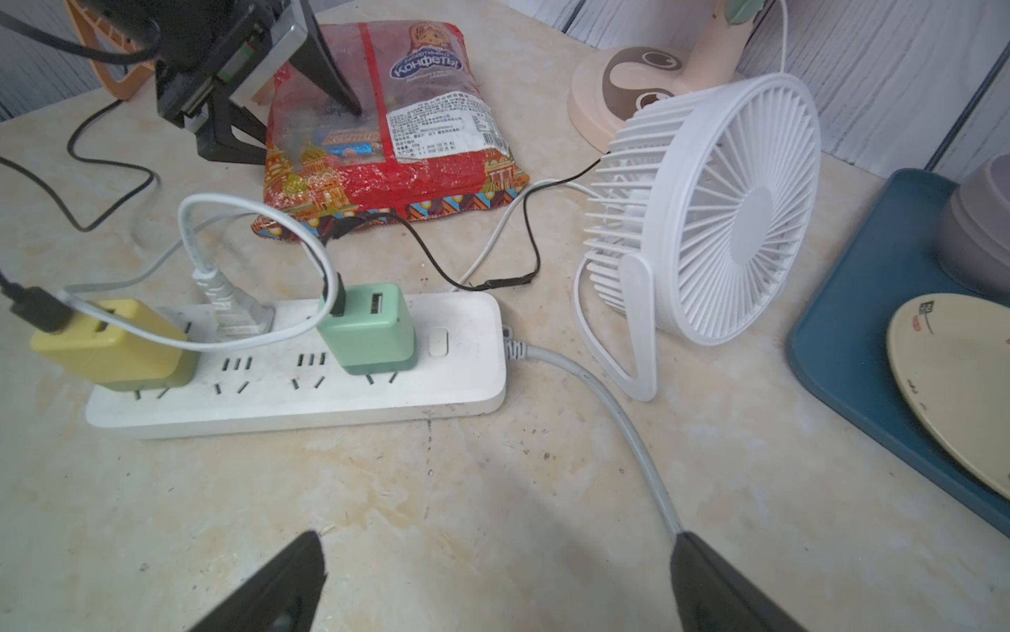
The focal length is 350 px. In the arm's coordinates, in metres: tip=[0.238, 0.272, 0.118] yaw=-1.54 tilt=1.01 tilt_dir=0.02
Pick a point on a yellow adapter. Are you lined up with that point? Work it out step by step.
Yellow adapter: pixel (110, 349)
Where the gripper would land if lowered vertically: (496, 547)
Gap right in the picture ≈ -0.176 m
Gap up in the picture ≈ 0.068 m
Picture right, in the arm's axes = (cos(yaw), sin(yaw)) = (cos(-1.54), sin(-1.54)) = (0.031, -1.000)
Picture up, in the arm's axes = (-sin(yaw), cos(yaw)) = (1.000, 0.031)
Move = gap right · picture right + gap up · picture up = -0.176 · (0.031, -1.000) + 0.068 · (1.000, 0.031) = (0.063, 0.178) m
Target = tip + move = (0.238, 0.272) + (0.063, 0.178) = (0.301, 0.450) m
Distance to move = √(0.063² + 0.178²) = 0.189 m
Lined up (within 0.02 m)? 0.189 ≥ 0.02, so no
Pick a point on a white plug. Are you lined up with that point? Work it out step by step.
White plug: pixel (235, 318)
Where the gripper would land if lowered vertically: (496, 547)
Gap right in the picture ≈ -0.149 m
Gap up in the picture ≈ 0.102 m
Picture right, in the arm's axes = (cos(yaw), sin(yaw)) = (cos(-1.54), sin(-1.54)) = (0.031, -1.000)
Picture up, in the arm's axes = (-sin(yaw), cos(yaw)) = (1.000, 0.031)
Move = gap right · picture right + gap up · picture up = -0.149 · (0.031, -1.000) + 0.102 · (1.000, 0.031) = (0.097, 0.152) m
Target = tip + move = (0.238, 0.272) + (0.097, 0.152) = (0.335, 0.424) m
Distance to move = √(0.097² + 0.152²) = 0.180 m
Lined up (within 0.02 m)? 0.180 ≥ 0.02, so no
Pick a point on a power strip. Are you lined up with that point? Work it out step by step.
Power strip: pixel (329, 396)
Where the gripper would land if lowered vertically: (496, 547)
Gap right in the picture ≈ -0.091 m
Gap up in the picture ≈ 0.065 m
Picture right, in the arm's axes = (cos(yaw), sin(yaw)) = (cos(-1.54), sin(-1.54)) = (0.031, -1.000)
Picture up, in the arm's axes = (-sin(yaw), cos(yaw)) = (1.000, 0.031)
Move = gap right · picture right + gap up · picture up = -0.091 · (0.031, -1.000) + 0.065 · (1.000, 0.031) = (0.062, 0.093) m
Target = tip + move = (0.238, 0.272) + (0.062, 0.093) = (0.300, 0.365) m
Distance to move = √(0.062² + 0.093²) = 0.112 m
Lined up (within 0.02 m)? 0.112 ≥ 0.02, so no
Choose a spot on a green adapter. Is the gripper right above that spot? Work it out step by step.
Green adapter: pixel (366, 333)
Where the gripper would land if lowered vertically: (496, 547)
Gap right in the picture ≈ -0.064 m
Gap up in the picture ≈ 0.080 m
Picture right, in the arm's axes = (cos(yaw), sin(yaw)) = (cos(-1.54), sin(-1.54)) = (0.031, -1.000)
Picture up, in the arm's axes = (-sin(yaw), cos(yaw)) = (1.000, 0.031)
Move = gap right · picture right + gap up · picture up = -0.064 · (0.031, -1.000) + 0.080 · (1.000, 0.031) = (0.078, 0.066) m
Target = tip + move = (0.238, 0.272) + (0.078, 0.066) = (0.316, 0.338) m
Distance to move = √(0.078² + 0.066²) = 0.102 m
Lined up (within 0.02 m)? 0.102 ≥ 0.02, so no
